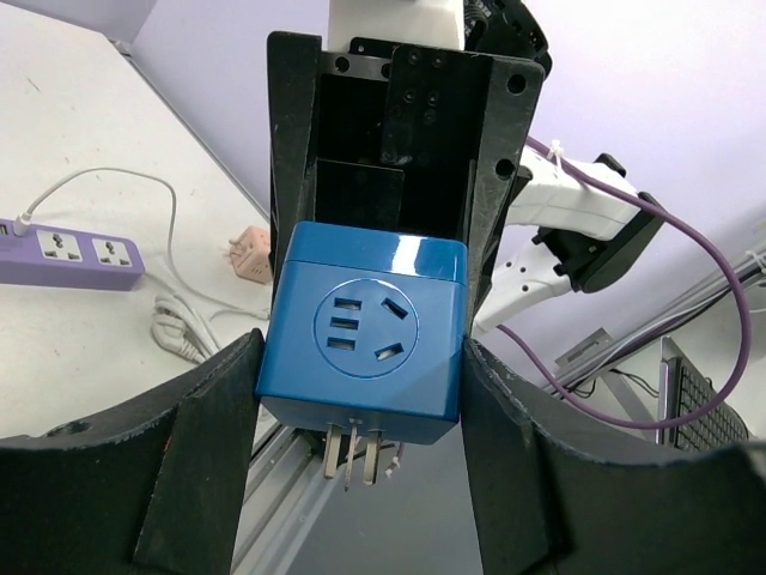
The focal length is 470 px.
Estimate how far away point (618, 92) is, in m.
0.71
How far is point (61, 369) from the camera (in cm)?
39.5
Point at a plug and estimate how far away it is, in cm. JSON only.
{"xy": [371, 310], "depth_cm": 14.0}
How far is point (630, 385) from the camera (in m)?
0.81
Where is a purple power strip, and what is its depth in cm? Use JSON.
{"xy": [49, 256], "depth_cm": 41.9}
